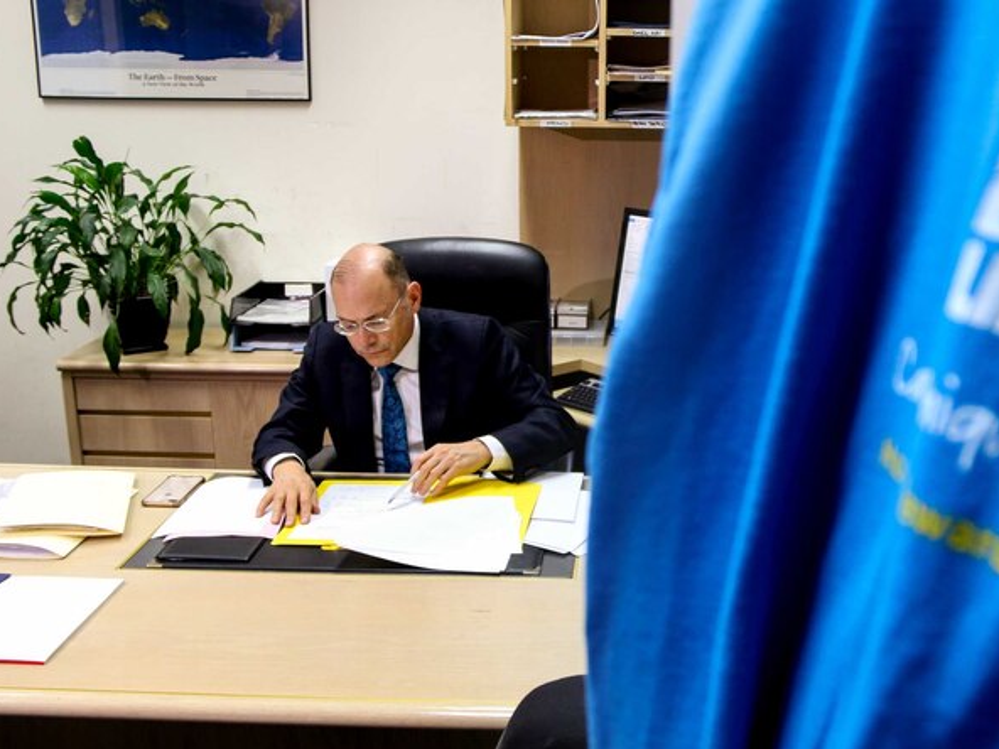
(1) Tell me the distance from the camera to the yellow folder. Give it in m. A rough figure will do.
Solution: 2.2
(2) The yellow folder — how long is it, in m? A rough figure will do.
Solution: 0.4
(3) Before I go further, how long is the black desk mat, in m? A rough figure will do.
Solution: 0.6
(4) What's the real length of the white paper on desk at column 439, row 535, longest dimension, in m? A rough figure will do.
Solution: 0.3
